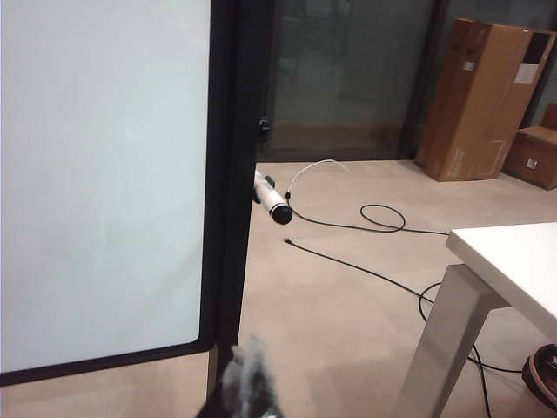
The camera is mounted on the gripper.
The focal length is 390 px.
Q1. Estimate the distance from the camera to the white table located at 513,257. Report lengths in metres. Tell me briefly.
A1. About 0.45 m.

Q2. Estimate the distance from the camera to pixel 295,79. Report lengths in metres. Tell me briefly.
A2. About 2.31 m.

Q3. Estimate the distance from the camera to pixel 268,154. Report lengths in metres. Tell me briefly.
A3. About 2.48 m.

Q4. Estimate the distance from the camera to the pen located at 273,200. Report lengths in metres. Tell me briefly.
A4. About 0.29 m.

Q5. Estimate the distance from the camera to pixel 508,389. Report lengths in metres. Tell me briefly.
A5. About 1.18 m.

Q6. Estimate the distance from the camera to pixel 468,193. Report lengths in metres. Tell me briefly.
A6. About 2.54 m.

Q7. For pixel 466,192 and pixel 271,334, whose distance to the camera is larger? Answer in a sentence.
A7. Pixel 466,192 is the more distant one.

